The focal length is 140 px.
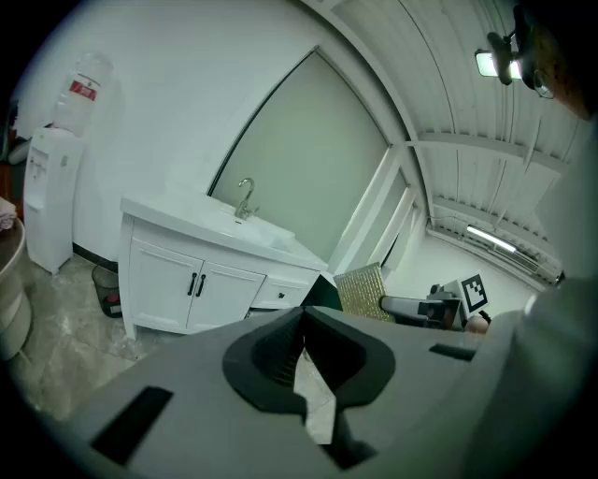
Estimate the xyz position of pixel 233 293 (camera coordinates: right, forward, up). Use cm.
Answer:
(-32.1, 61.3, -25.9)

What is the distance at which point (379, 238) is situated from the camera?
242.4 centimetres

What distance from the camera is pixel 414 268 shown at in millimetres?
3331

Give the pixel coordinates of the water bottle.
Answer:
[80,92]

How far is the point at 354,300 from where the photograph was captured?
0.736 feet

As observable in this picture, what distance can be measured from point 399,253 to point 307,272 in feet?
10.10

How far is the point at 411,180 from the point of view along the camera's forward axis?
2134 mm

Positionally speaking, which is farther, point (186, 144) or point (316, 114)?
point (316, 114)

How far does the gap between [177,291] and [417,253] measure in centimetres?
485.9

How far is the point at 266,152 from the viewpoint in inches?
40.74

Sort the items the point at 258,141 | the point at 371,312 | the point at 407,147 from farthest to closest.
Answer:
the point at 407,147, the point at 258,141, the point at 371,312

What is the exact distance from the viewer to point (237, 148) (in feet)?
2.99

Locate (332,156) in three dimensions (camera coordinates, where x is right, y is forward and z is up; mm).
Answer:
(336, 1356, 874)

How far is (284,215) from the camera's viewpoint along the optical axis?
4.414 feet

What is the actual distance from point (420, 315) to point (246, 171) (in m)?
1.23

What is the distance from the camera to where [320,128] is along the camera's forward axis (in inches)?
45.76

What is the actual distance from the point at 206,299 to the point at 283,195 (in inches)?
40.33

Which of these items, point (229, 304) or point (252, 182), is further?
point (252, 182)
